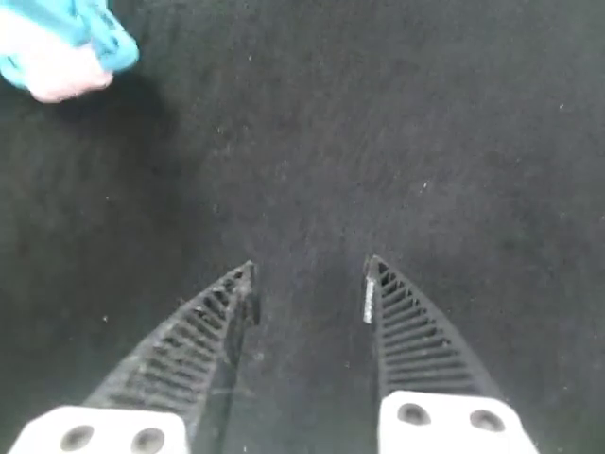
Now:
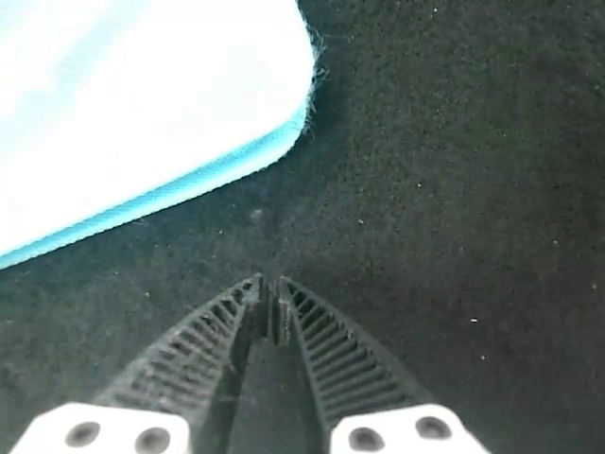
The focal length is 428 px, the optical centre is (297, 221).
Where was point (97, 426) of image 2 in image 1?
on the gripper
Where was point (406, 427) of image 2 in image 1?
on the gripper
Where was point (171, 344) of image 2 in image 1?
on the gripper
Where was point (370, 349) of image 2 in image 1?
on the gripper
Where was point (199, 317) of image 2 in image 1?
on the gripper
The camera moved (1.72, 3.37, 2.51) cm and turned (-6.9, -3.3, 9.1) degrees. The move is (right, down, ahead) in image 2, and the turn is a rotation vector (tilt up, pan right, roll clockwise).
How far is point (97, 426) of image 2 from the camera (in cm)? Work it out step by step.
Match in image 1: it moves with the camera, so can't triangulate
Estimated depth ~ 7.7 cm
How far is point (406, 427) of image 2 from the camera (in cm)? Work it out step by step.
Match in image 1: it moves with the camera, so can't triangulate
Estimated depth ~ 7.7 cm
